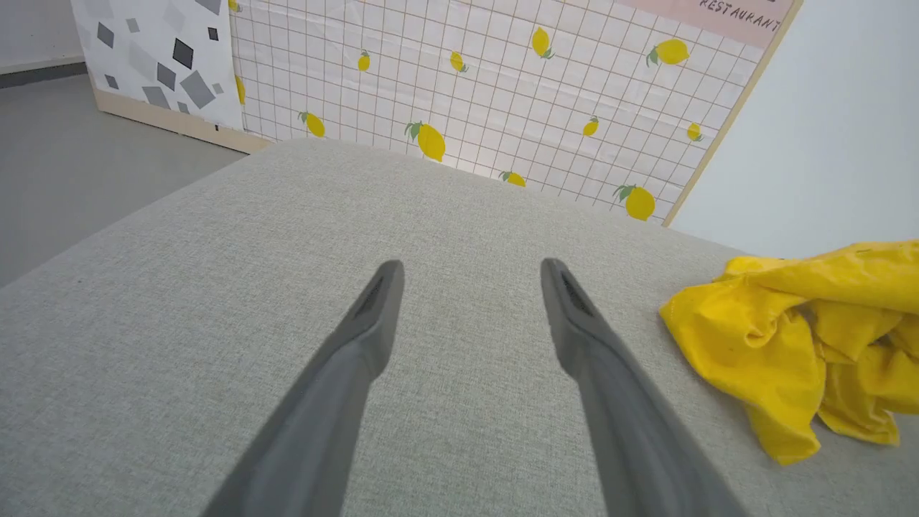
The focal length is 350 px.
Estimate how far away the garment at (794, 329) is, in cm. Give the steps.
Physical size: about 12.1 cm
Endpoints: (787, 260), (809, 455)
Size in pixels = sqrt((809 - 787)^2 + (455 - 260)^2) = 196 px
Depth = focal length * physical size / size in pixels = 350 * 12.1 / 196 = 21.6 cm
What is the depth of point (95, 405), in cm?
15.8
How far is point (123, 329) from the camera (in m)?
0.190
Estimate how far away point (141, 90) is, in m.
1.031
